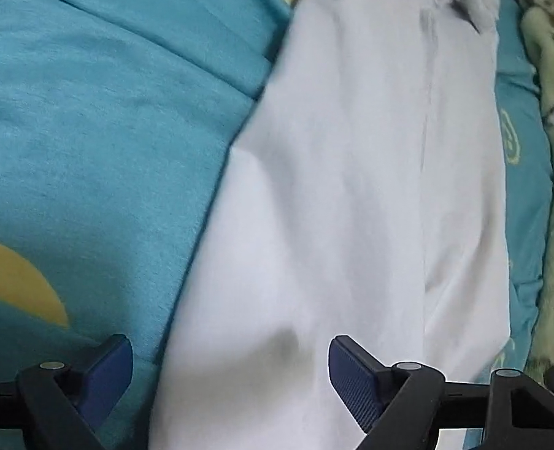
The 3D distance between pixel (461, 405) and pixel (44, 88) comes to 0.175 m.
Between pixel (200, 76) and pixel (94, 264), the one closer to the camera is pixel (94, 264).
From the lens, pixel (44, 88) is about 0.157 m away.
